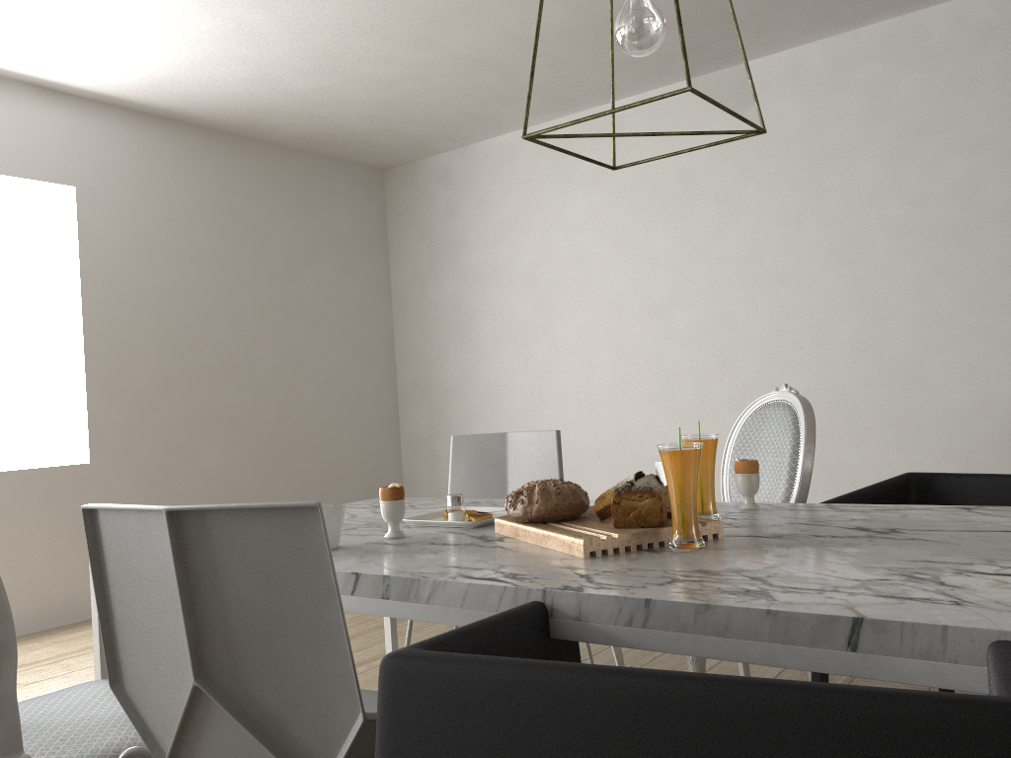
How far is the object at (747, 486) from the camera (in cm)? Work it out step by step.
Opposite edges: (746, 458), (749, 508)
Real size ≈ 10.0 cm
Size in the image = √((749 - 746)² + (508 - 458)²) = 50 px
Focal length ≈ 880 px
Distance = focal length × real size / size in the image = 880 × 10.0 / 50 = 176.0 cm
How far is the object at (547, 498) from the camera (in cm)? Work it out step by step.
Opposite edges: (505, 501), (589, 501)
Real size ≈ 15.5 cm
Size in the image = 589 - 505 = 84 px
Distance = focal length × real size / size in the image = 880 × 15.5 / 84 = 162.4 cm
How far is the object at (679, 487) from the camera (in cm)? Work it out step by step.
Opposite edges: (681, 438), (684, 549)
Real size ≈ 17.1 cm
Size in the image = √((684 - 681)² + (549 - 438)²) = 111 px
Distance = focal length × real size / size in the image = 880 × 17.1 / 111 = 135.6 cm
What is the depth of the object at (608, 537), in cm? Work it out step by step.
Opposite edges: (497, 534), (722, 525)
Real size ≈ 40.0 cm
Size in the image = √((722 - 497)² + (534 - 525)²) = 225 px
Distance = focal length × real size / size in the image = 880 × 40.0 / 225 = 156.4 cm
